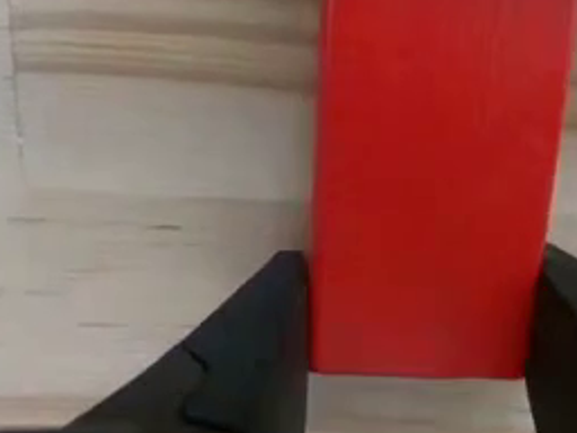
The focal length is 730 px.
Compute the depth of the red block seen at (445, 131) in camera coordinates. [centimetres]
Answer: 8.8 cm
What depth does the camera see pixel (332, 116) at, in centimetres?
Answer: 8.8 cm
Which is nearest the camera out of pixel (244, 386) and pixel (61, 59)?
Answer: pixel (244, 386)
What distance separates the red block seen at (445, 131) from pixel (406, 98), in centimetres?
Answer: 0.6 cm
Give me the range from the camera to pixel (458, 41). [centimetres]
Answer: 8.4 cm
Camera distance of pixel (348, 77), in centimetres?
Answer: 8.6 cm
Does pixel (406, 98) sit beyond the 20 cm mark from the camera?
Answer: no
